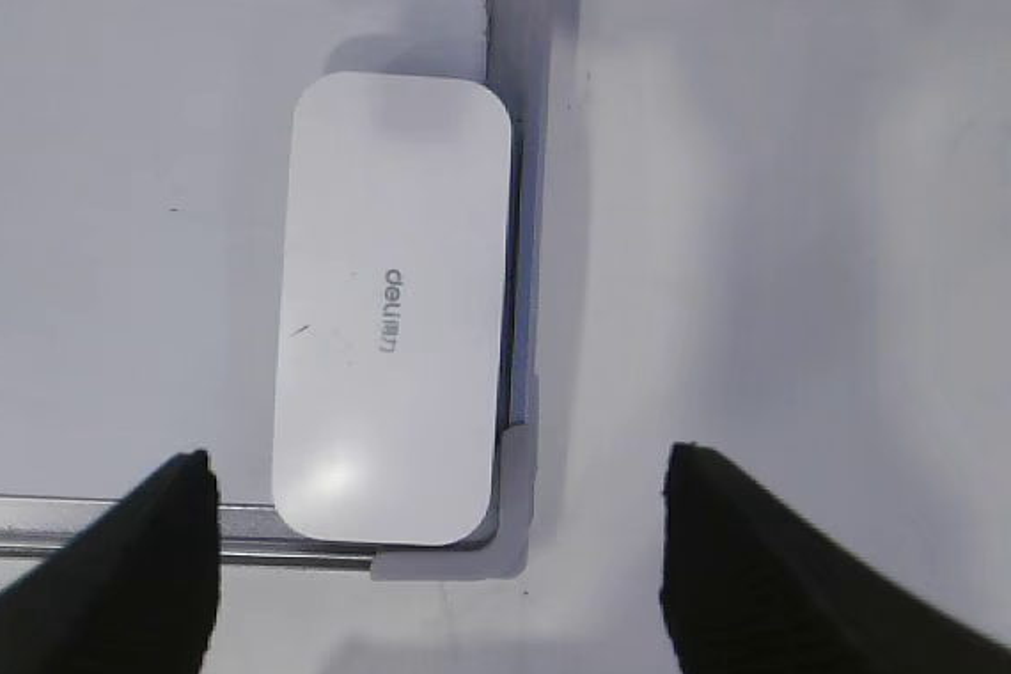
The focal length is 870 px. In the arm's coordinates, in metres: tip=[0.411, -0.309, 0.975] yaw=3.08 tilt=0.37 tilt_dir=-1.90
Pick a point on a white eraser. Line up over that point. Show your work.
White eraser: at (394, 277)
Where the gripper would land: (386, 384)
Offset right in the picture ~ 0.002 m
Offset up in the picture ~ 0.029 m
Picture right, in the arm's axes = (cos(yaw), sin(yaw)) = (cos(3.08), sin(3.08)) = (-0.998, 0.062)
Picture up, in the arm's axes = (-sin(yaw), cos(yaw)) = (-0.062, -0.998)
Move = offset right * picture right + offset up * picture up = 0.002 * (-0.998, 0.062) + 0.029 * (-0.062, -0.998) = (-0.004, -0.029) m
Target = tip + move = (0.411, -0.309) + (-0.004, -0.029) = (0.407, -0.338) m
Length of the move = sqrt((-0.004)**2 + (-0.029)**2) = 0.029 m
Already lined up (within 0.02 m)? 0.029 >= 0.02, so no
